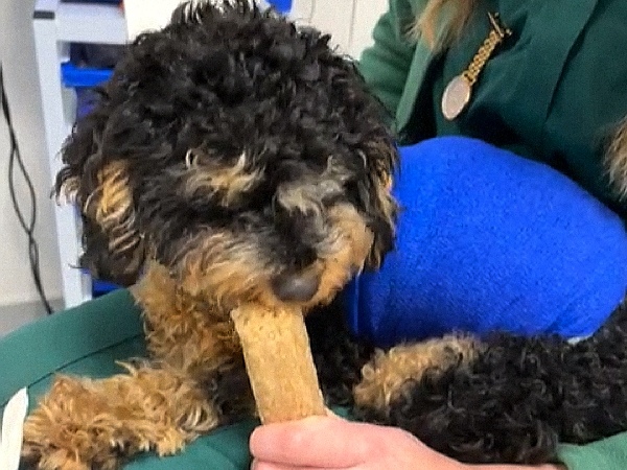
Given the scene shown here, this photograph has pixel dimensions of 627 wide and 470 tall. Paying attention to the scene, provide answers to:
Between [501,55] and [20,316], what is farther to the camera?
[20,316]

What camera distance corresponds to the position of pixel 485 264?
0.90 metres

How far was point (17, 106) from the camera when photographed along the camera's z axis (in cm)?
196

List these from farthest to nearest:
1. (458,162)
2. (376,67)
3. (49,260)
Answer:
(49,260) → (376,67) → (458,162)

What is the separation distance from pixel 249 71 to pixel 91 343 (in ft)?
1.26

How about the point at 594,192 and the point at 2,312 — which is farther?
the point at 2,312

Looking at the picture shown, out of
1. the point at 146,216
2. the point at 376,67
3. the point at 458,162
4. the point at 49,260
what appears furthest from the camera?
the point at 49,260

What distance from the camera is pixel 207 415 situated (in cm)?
95

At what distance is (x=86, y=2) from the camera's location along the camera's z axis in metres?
1.60

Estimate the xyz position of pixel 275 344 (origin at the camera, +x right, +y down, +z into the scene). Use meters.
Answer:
(-0.03, 0.08, 0.78)

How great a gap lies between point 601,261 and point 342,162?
25 cm

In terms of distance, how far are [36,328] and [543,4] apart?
1.93ft

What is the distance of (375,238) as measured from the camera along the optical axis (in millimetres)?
844

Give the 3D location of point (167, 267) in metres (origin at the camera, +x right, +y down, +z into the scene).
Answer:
(-0.11, 0.02, 0.80)

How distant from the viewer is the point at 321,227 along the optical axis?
2.53ft

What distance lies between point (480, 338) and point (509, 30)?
336 millimetres

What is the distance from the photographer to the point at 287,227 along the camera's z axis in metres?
0.76

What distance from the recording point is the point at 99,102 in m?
0.85

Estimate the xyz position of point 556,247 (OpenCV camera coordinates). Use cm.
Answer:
(20, 1, 90)

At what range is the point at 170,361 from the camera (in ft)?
3.30

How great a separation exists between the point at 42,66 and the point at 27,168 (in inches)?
18.3

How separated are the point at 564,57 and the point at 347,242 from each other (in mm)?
333

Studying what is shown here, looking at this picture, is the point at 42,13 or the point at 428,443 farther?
the point at 42,13
